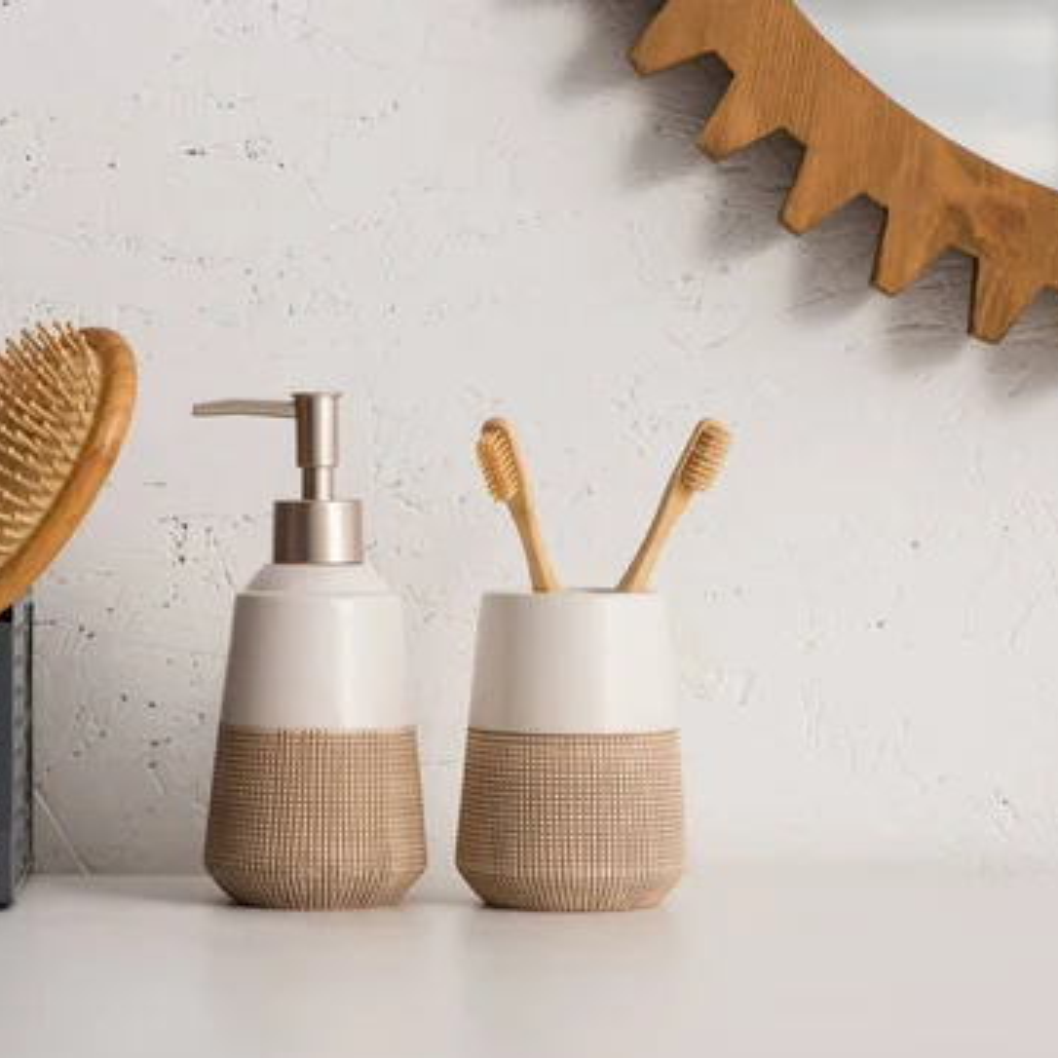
Q1. What's the range from the camera to the toothbrush holder cup near [574, 755], in centimeters? No need to be exact.
A1. 107 cm

Q2. What's the range from the camera to the wooden hairbrush near [10, 472], in centimeters? No need to be exact.
A2. 105 cm

Q3. What's the range from the camera to the bamboo toothbrush near [515, 498], in centimeters? No need to be exact.
A3. 113 cm

